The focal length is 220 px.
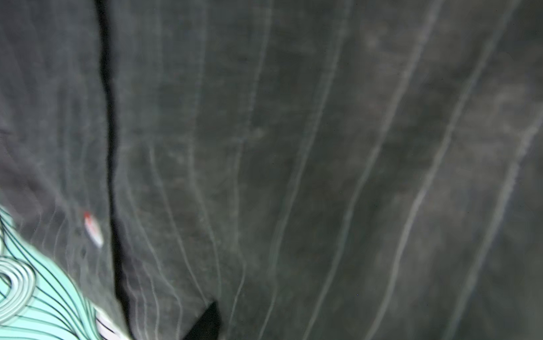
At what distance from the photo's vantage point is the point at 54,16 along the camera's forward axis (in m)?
0.07

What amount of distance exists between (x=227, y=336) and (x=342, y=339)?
0.139 ft

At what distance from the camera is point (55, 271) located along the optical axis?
0.46 metres

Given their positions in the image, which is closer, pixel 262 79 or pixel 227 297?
pixel 262 79

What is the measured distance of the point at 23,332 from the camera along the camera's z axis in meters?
0.40

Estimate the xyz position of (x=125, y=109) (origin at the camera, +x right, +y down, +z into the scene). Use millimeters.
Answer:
(-43, -17, 70)

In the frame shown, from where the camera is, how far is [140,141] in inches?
2.81

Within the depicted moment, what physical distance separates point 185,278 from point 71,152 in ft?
0.21

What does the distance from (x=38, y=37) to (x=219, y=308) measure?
0.10 meters

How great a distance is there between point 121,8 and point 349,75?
5.9cm

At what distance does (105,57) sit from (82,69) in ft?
0.04

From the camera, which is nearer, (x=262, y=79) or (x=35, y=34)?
(x=262, y=79)

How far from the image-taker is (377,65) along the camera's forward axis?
4.6cm

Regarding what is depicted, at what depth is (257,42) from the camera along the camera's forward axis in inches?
1.97

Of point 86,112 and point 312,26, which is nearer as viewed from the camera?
point 312,26

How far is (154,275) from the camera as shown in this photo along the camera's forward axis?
9.8 cm

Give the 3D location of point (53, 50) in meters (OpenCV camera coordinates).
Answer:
(-0.067, -0.034, 0.076)

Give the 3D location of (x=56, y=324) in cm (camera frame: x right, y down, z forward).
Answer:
(-39.1, 26.5, 42.4)

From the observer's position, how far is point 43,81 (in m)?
0.08

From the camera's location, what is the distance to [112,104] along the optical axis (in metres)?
0.07

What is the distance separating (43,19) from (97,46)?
0.02 metres
